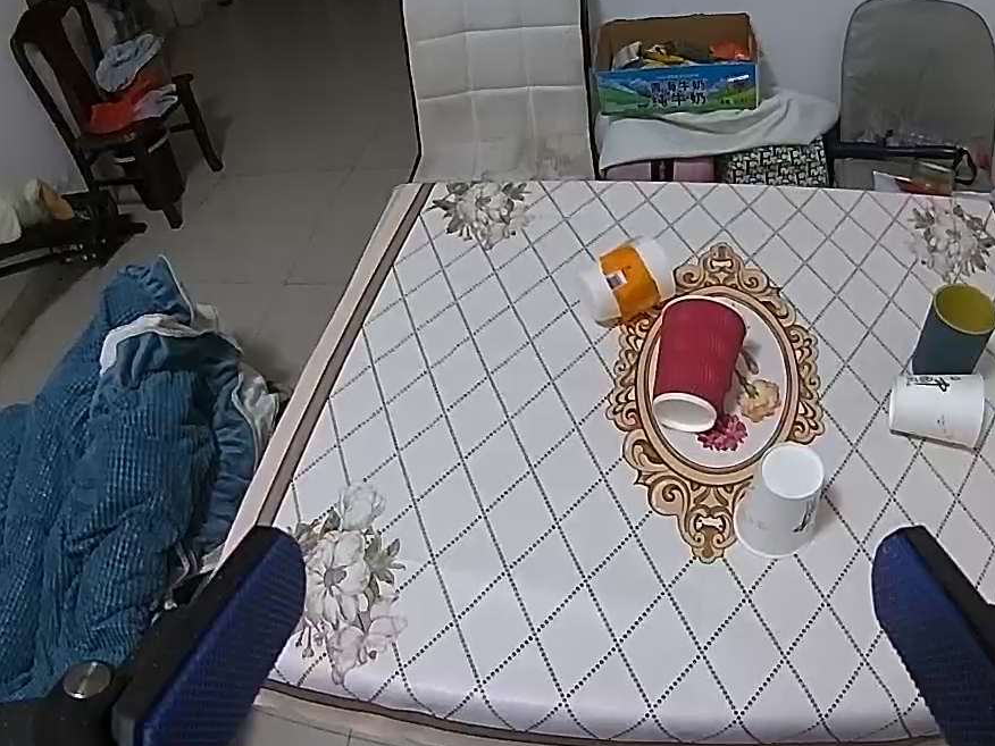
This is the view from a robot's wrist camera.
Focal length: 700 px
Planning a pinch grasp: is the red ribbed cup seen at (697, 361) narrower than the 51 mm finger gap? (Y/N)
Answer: N
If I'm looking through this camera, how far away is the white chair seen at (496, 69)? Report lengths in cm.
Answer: Around 152.4 cm.
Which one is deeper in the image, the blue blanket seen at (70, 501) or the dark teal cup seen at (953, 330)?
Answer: The blue blanket is deeper.
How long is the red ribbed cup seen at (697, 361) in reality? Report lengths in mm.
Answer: close to 134 mm
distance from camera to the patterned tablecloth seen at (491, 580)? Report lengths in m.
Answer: Estimated at 0.583 m.
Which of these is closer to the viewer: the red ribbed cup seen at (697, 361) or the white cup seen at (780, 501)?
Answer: The closer one is the white cup.
